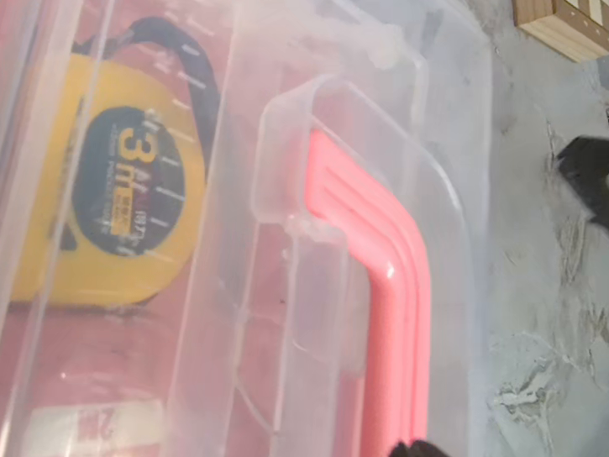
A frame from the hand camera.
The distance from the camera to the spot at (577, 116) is 62.9 cm.
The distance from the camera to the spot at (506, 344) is 47.7 cm.
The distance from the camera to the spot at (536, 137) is 55.5 cm.
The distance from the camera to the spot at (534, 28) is 55.0 cm.
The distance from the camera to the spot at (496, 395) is 45.8 cm.
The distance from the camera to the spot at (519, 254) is 50.9 cm.
